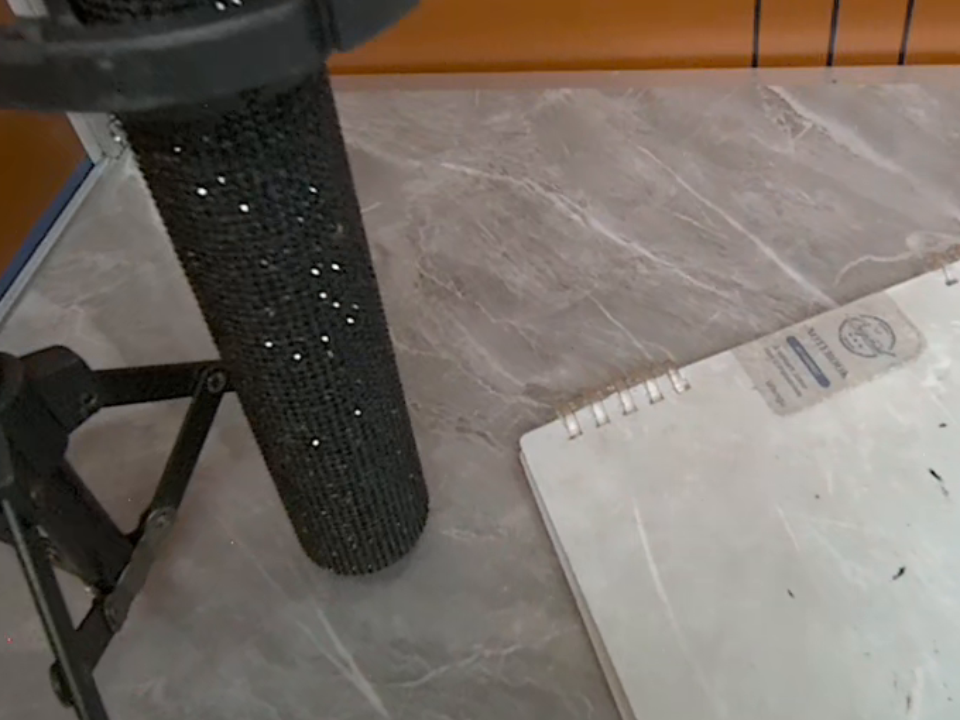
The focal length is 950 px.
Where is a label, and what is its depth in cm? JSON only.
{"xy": [846, 345], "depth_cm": 32.1}
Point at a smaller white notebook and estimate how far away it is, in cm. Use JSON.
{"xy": [959, 540], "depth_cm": 26.4}
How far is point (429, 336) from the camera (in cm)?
34.5
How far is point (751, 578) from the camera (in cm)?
26.6
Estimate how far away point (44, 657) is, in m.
0.268
